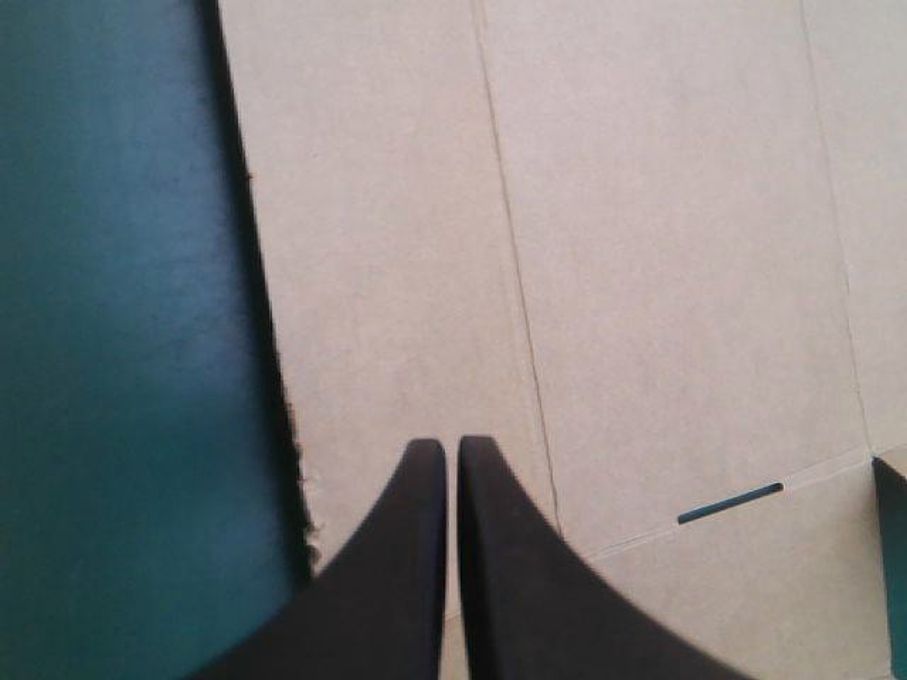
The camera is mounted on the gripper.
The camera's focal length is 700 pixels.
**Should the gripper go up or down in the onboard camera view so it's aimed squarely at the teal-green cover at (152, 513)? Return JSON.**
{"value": "down"}

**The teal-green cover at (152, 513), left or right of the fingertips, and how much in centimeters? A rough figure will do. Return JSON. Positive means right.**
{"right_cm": -9}

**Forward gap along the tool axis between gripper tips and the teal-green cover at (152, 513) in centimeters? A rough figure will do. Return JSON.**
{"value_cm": 8}

